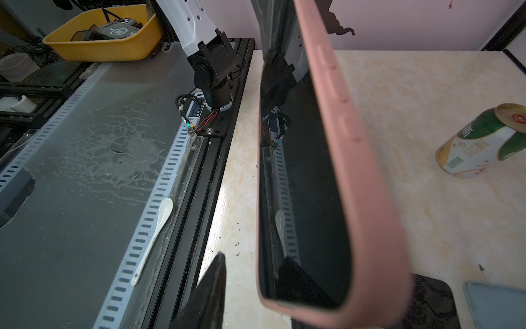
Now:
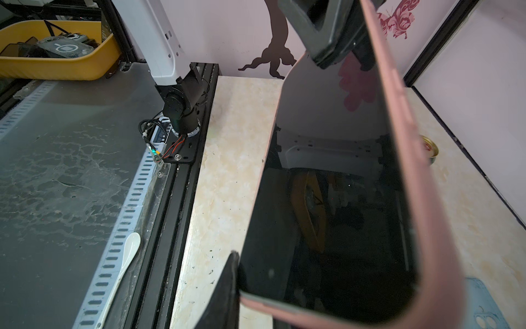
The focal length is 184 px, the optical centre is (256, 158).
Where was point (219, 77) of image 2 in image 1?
[255, 52]
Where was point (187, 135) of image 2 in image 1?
[220, 109]
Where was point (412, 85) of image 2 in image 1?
[504, 48]
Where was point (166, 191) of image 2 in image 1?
[198, 163]
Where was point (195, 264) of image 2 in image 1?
[222, 234]
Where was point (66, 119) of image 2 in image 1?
[117, 95]
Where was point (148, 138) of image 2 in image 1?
[184, 112]
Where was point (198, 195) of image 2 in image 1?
[227, 169]
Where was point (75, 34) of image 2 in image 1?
[125, 19]
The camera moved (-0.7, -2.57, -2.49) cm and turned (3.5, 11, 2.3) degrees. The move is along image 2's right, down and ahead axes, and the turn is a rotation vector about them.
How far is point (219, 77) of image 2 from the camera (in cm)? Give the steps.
Match in image 1: (255, 52)
Lens distortion: small, but non-square pixels can throw off triangulation
Depth by eye ≈ 63.0 cm
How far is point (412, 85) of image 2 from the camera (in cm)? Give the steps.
Match in image 1: (504, 48)
Lens distortion: small, but non-square pixels can throw off triangulation
Depth by eye ≈ 70.8 cm
